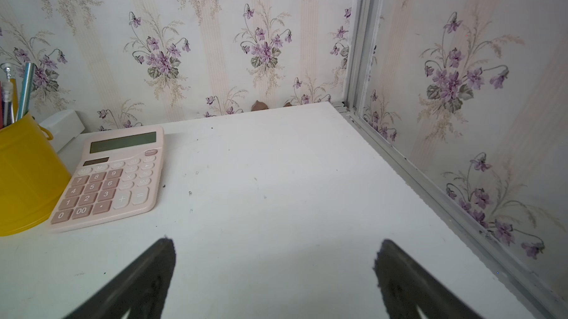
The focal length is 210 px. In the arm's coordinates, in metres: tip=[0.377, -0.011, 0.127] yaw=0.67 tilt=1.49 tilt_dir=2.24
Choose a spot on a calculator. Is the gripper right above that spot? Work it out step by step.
Calculator: at (114, 177)
Spot straight below the gripper: below the picture
Error right in the picture ≈ -0.228 m
Error up in the picture ≈ 0.165 m
Picture right, in the arm's axes = (cos(yaw), sin(yaw)) = (cos(0.67), sin(0.67)) = (0.784, 0.621)
Picture up, in the arm's axes = (-sin(yaw), cos(yaw)) = (-0.621, 0.784)
Move = error right × picture right + error up × picture up = -0.228 × (0.784, 0.621) + 0.165 × (-0.621, 0.784) = (-0.281, -0.012) m
New position = tip + move = (0.377, -0.011) + (-0.281, -0.012) = (0.096, -0.023) m
Distance to move = √((-0.281)² + (-0.012)²) = 0.281 m
Lined up (within 0.02 m)? 0.281 ≥ 0.02, so no
